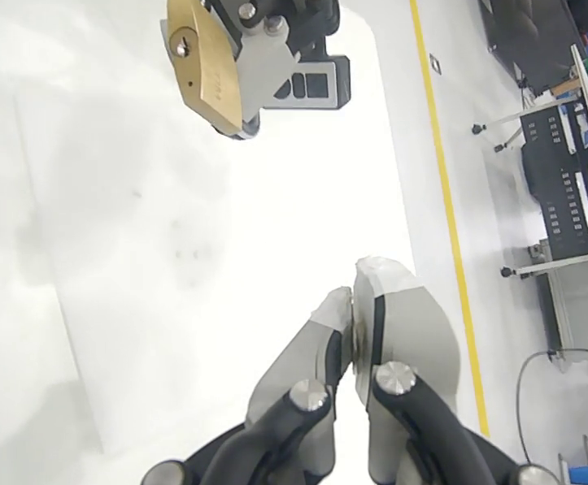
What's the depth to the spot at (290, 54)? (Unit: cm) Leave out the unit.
19

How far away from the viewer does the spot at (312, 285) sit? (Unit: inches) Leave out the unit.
18

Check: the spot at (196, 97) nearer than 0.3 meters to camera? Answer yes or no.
Yes

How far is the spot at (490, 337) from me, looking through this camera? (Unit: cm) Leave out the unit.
220

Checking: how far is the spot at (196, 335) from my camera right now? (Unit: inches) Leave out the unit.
14

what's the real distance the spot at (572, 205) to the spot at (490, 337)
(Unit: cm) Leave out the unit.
112

